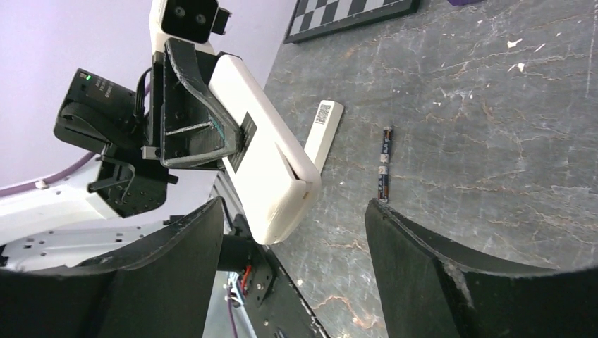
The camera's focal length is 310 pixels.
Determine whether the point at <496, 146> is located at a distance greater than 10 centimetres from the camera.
Yes.

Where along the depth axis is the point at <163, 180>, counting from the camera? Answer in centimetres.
Roughly 33.5 centimetres.

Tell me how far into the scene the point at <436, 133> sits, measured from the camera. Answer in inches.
Roughly 11.9 inches.

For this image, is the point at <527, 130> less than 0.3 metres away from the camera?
Yes.

